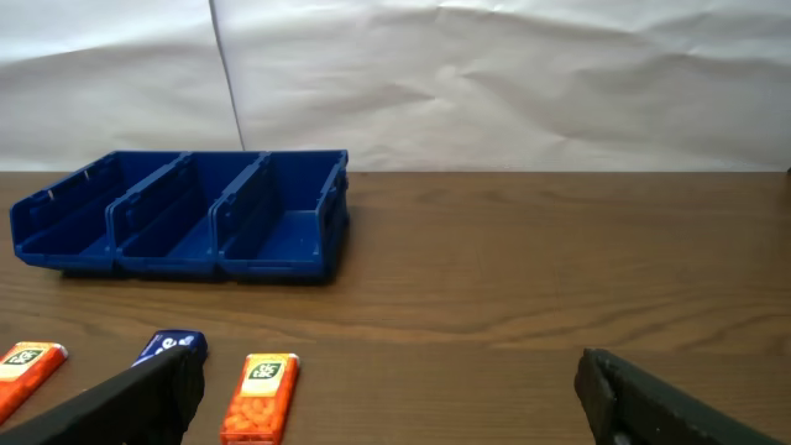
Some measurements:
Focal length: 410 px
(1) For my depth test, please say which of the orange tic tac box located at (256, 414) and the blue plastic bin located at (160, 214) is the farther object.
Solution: The blue plastic bin, by depth.
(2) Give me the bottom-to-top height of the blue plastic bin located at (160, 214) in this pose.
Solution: I'd say 8.1 centimetres.
